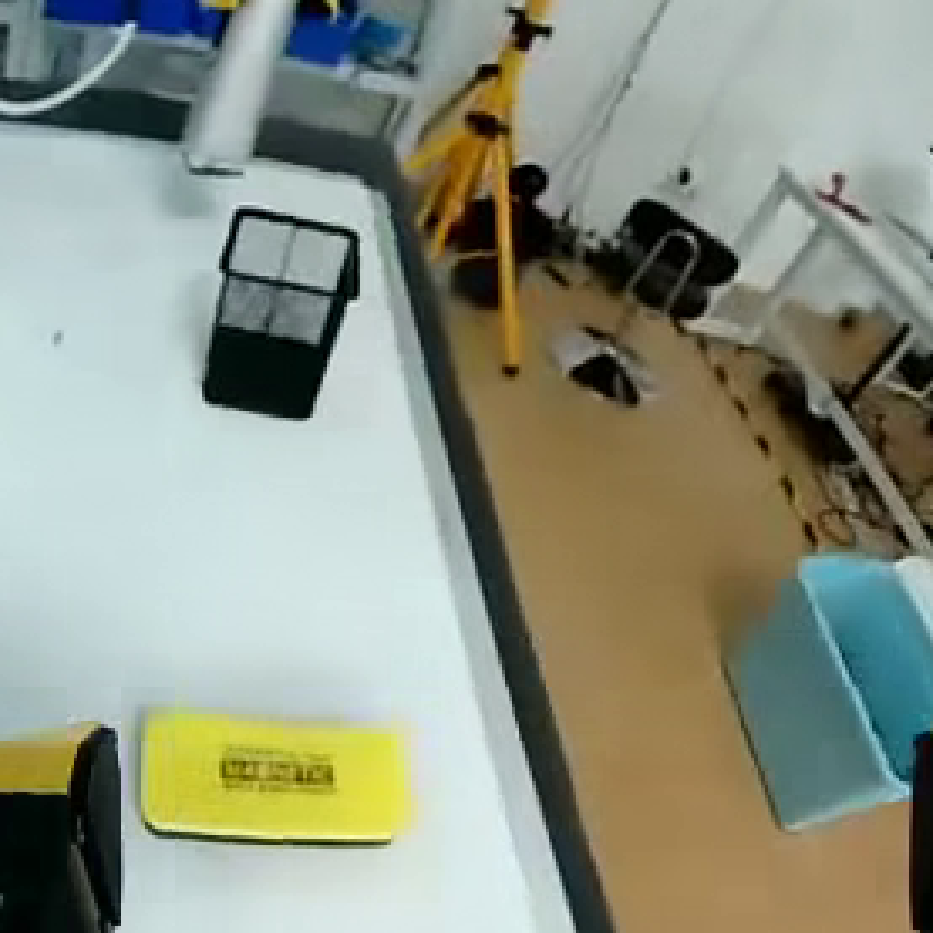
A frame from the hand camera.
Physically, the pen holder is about 12 centimetres in length.
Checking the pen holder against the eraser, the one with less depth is the eraser.
